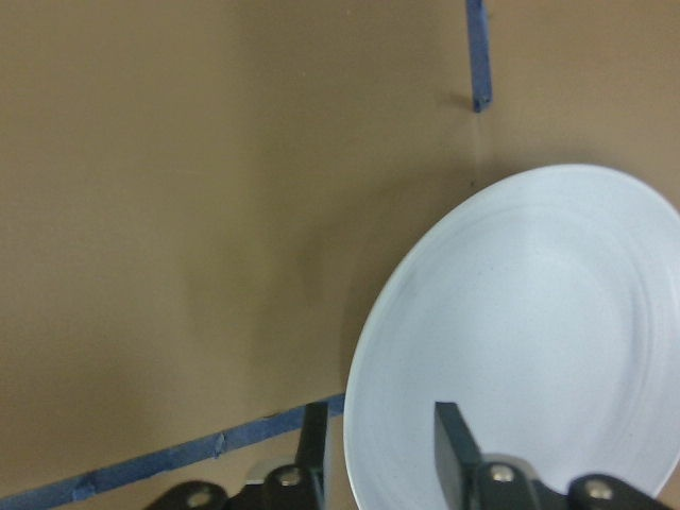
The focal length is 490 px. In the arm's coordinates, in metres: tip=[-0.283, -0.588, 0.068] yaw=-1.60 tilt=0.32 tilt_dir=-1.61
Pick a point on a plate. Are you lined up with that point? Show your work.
Plate: pixel (529, 313)
Where the gripper would land: (324, 368)
Error right in the picture ≈ 0.106 m
Error up in the picture ≈ 0.017 m
Picture right, in the arm's axes = (cos(yaw), sin(yaw)) = (cos(-1.60), sin(-1.60)) = (-0.029, -1.000)
Picture up, in the arm's axes = (-sin(yaw), cos(yaw)) = (1.000, -0.029)
Move = error right × picture right + error up × picture up = 0.106 × (-0.029, -1.000) + 0.017 × (1.000, -0.029) = (0.014, -0.106) m
Goal = tip + move = (-0.283, -0.588) + (0.014, -0.106) = (-0.269, -0.694) m
Length of the move = √(0.014² + (-0.106)²) = 0.107 m
Lined up (within 0.02 m)? 0.107 ≥ 0.02, so no
